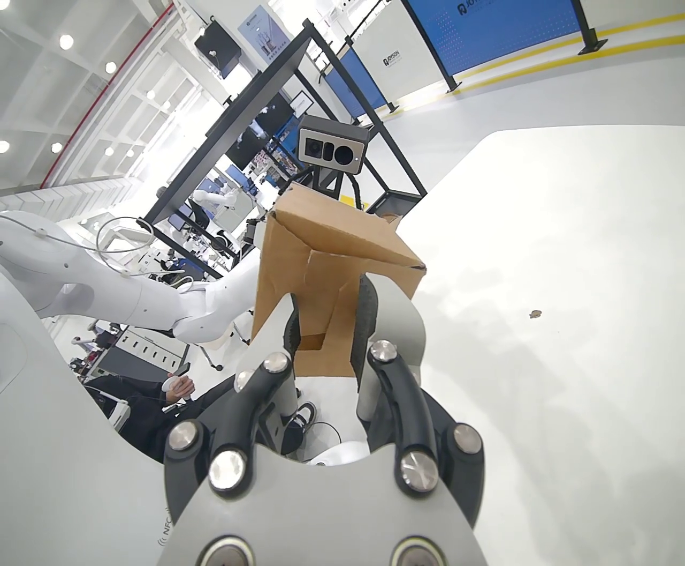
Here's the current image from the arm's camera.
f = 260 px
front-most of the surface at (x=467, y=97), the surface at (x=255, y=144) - The surface at (x=467, y=97)
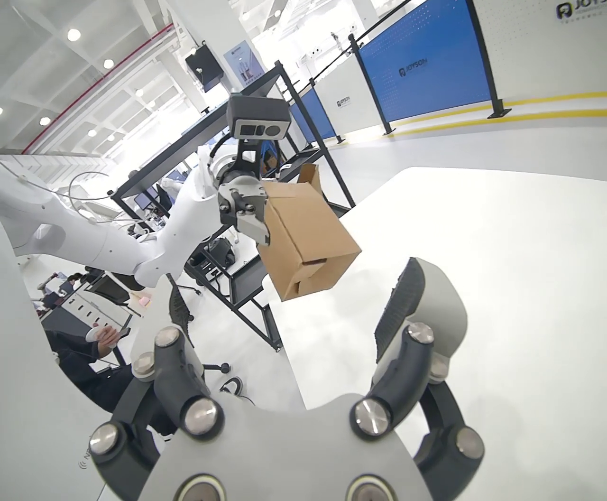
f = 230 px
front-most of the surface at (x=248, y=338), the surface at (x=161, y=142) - The surface at (x=248, y=338)
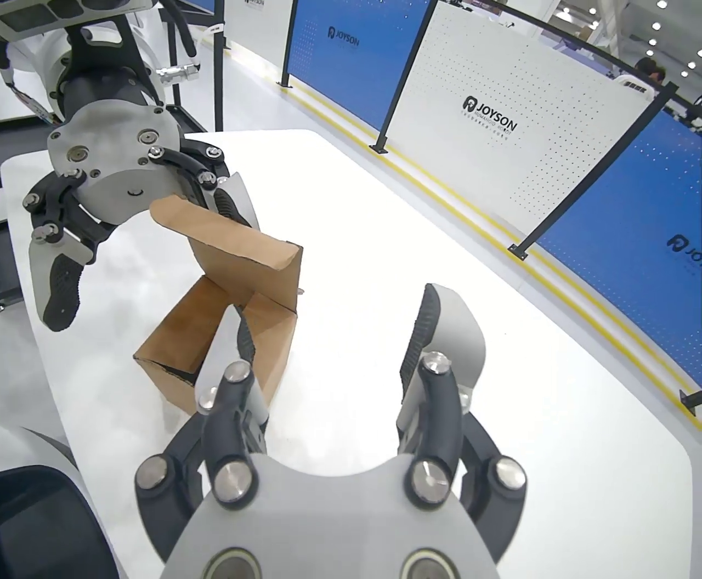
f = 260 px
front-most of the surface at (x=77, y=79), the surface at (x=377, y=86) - The surface at (x=77, y=79)
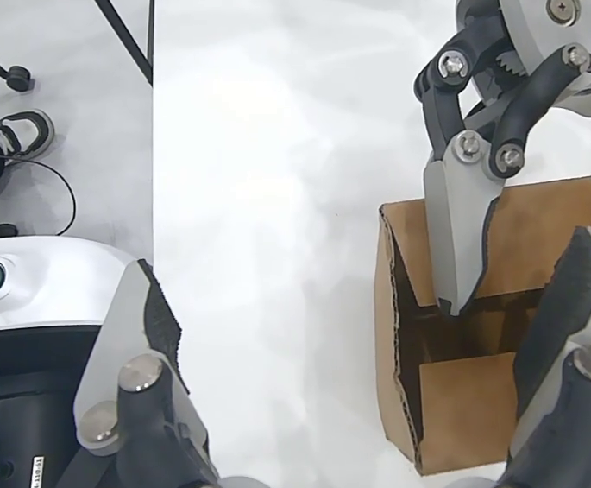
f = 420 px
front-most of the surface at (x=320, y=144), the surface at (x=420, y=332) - The surface at (x=420, y=332)
